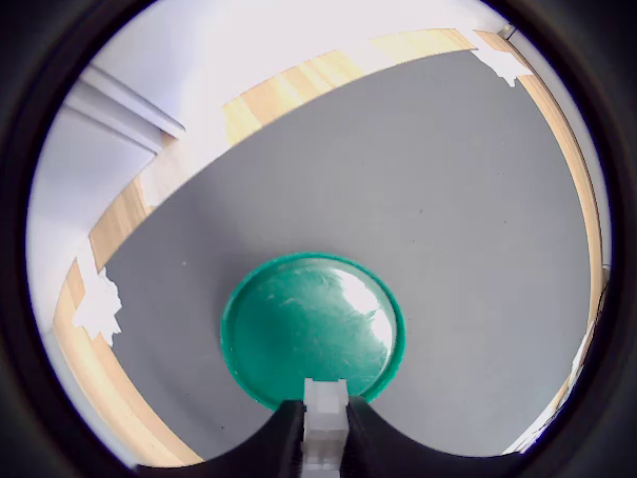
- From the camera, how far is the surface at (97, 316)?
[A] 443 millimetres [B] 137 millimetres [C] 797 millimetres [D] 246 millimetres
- B
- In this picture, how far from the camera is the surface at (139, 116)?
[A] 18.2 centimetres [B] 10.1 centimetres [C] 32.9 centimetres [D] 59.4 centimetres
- B
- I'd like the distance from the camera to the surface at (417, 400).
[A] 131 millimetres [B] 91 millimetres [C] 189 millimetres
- A
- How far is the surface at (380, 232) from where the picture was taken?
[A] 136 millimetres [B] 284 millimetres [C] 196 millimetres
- A
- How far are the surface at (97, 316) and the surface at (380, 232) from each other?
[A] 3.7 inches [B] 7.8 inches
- B
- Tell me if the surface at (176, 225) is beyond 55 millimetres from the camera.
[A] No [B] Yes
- B
